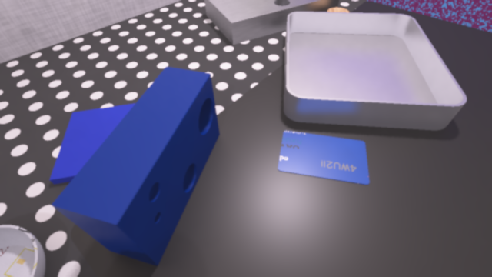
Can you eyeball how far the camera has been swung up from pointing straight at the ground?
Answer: 41°
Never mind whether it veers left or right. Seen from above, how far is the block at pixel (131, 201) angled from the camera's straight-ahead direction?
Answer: 18°
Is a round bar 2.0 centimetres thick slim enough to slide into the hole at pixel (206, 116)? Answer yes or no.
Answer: yes
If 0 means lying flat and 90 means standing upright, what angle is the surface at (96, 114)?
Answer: 0°
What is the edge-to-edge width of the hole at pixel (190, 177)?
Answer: 2.6 centimetres
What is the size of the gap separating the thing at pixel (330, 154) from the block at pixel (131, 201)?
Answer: 6.9 centimetres
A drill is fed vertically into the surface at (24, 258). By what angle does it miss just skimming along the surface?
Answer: 90°
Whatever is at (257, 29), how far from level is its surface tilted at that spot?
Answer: 90°
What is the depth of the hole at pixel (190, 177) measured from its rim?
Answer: 0.8 centimetres
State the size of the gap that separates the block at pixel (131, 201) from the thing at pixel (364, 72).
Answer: 8.1 centimetres
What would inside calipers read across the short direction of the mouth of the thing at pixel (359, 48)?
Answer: 17.8 centimetres
